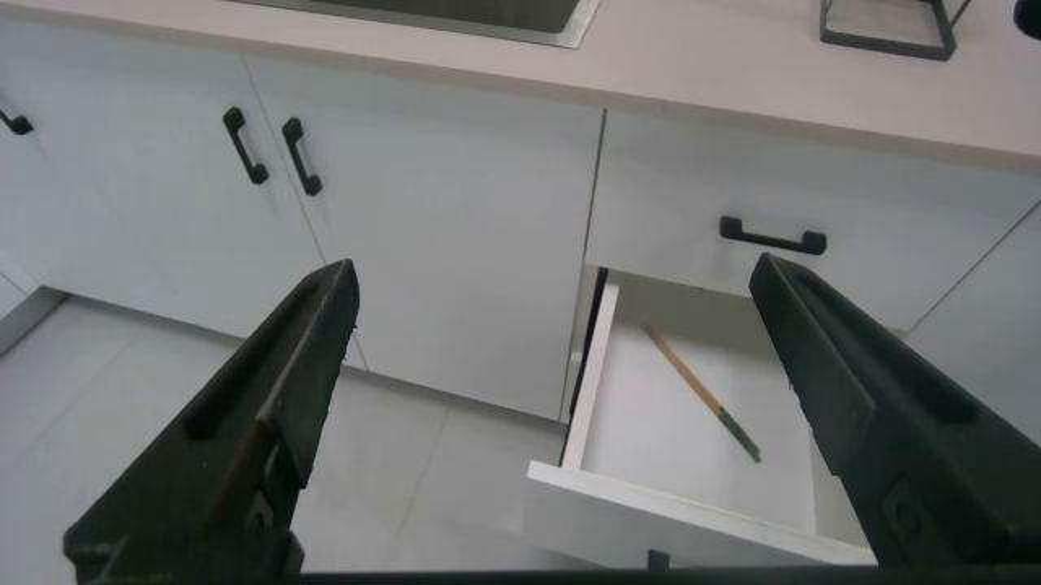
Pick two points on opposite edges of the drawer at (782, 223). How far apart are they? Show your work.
True size: about 37.9 cm
Edges: (596, 194), (982, 255)
Apparent size = sqrt((982 - 596)^2 + (255 - 194)^2) = 391 px
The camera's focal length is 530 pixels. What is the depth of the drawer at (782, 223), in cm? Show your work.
Distance = focal length * true size / apparent size = 530 * 37.9 / 391 = 51.4 cm
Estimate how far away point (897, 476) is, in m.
0.081
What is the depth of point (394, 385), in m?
1.188
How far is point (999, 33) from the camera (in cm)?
57.4
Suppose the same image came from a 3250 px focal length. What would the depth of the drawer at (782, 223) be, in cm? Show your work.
Distance = focal length * true size / apparent size = 3250 * 37.9 / 391 = 315.0 cm
